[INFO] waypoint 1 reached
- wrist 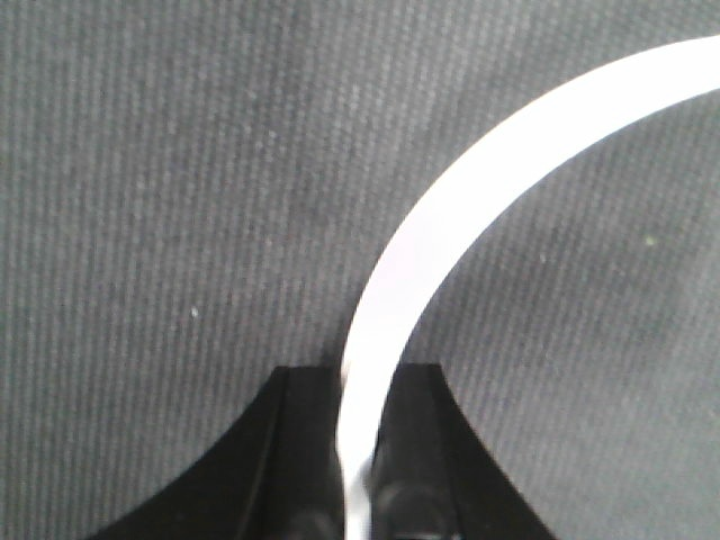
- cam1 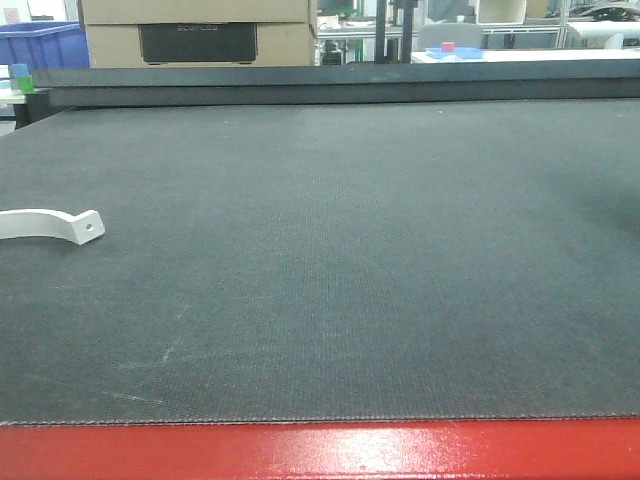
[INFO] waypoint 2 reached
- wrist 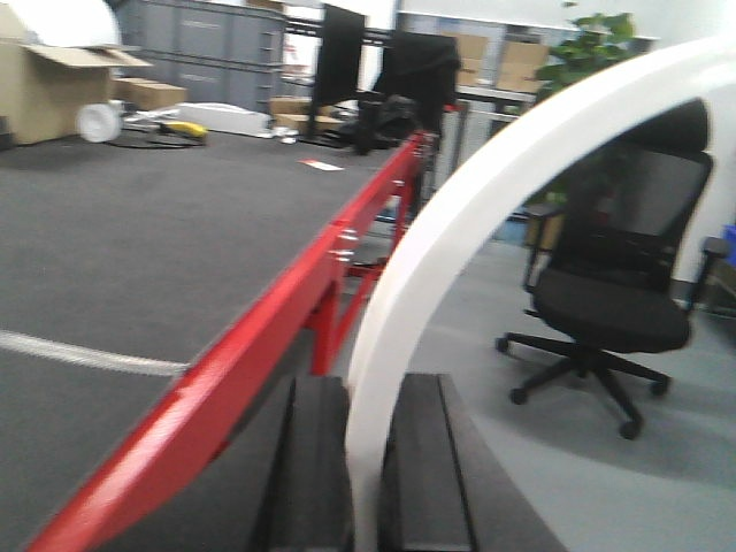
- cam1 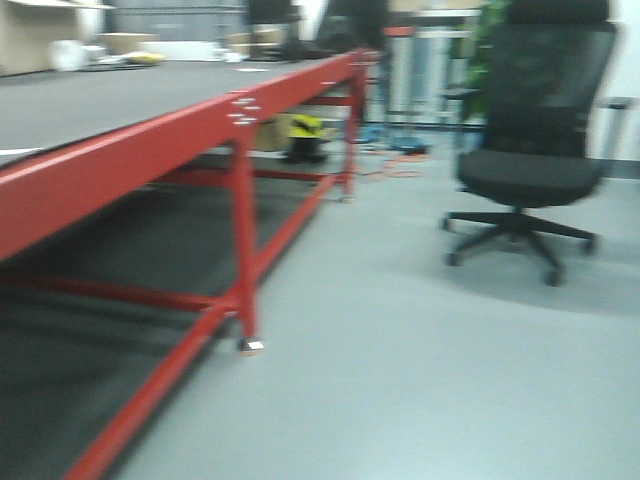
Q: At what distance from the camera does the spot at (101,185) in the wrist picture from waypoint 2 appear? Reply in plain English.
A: Maybe 1.208 m.
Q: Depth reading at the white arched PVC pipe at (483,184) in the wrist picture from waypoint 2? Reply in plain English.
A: I'd say 0.091 m.
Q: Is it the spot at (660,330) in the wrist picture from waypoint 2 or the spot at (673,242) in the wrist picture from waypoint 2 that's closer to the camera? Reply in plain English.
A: Closer: the spot at (660,330) in the wrist picture from waypoint 2
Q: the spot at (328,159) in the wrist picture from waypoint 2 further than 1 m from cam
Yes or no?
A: yes
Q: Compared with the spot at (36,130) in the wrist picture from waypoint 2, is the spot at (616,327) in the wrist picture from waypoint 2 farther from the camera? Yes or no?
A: yes
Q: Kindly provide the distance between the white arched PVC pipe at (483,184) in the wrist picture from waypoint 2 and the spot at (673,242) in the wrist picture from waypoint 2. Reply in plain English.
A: roughly 2.286 m
